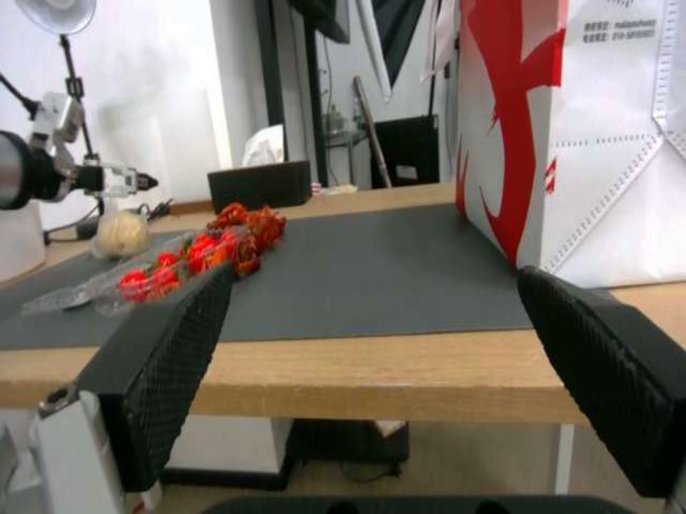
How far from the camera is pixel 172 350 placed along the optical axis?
0.08 meters

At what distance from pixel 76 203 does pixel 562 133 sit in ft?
4.09

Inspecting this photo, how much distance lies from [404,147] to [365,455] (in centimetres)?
200.7

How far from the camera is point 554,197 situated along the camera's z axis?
290mm

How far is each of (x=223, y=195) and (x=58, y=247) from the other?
356 mm

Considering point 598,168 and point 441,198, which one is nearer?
point 598,168

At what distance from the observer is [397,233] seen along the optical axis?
530mm

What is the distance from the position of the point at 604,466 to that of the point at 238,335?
1.29 metres

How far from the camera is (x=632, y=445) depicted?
0.08 meters

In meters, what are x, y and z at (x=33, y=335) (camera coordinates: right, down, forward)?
(-0.343, 0.065, 0.379)

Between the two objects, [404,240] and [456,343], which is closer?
[456,343]

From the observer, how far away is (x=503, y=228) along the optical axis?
14.57 inches

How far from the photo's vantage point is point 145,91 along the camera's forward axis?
940mm

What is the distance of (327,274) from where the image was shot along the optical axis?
42.2 centimetres

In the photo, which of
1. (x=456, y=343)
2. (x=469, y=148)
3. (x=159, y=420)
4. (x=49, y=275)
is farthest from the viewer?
(x=49, y=275)

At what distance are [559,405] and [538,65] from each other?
0.20 metres

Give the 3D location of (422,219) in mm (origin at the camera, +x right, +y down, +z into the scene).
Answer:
(127, -46, 575)

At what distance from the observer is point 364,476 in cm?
119.9

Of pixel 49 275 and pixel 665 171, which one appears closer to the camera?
pixel 665 171

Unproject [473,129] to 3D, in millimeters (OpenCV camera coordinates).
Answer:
(156, -117, 424)

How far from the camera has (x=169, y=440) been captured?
83 millimetres

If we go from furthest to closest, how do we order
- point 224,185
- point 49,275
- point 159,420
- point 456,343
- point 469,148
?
point 224,185, point 49,275, point 469,148, point 456,343, point 159,420

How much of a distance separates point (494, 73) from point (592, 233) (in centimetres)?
15.1
